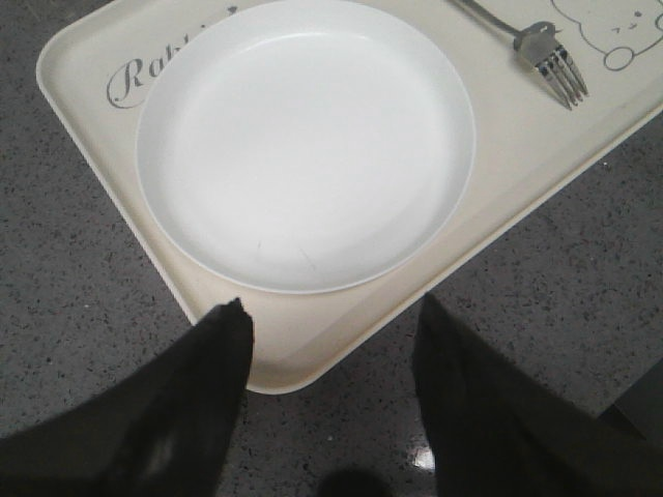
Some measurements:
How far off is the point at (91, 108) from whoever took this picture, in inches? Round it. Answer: The camera is 12 inches from the point at (91, 108).
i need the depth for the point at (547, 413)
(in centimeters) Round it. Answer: Estimated at 7 centimeters.
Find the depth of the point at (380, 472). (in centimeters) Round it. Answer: Depth: 23 centimeters.
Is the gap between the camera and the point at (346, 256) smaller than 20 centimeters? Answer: No
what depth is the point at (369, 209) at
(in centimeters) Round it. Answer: Roughly 28 centimeters.
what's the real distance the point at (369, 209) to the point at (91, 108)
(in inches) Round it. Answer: My estimate is 7 inches.
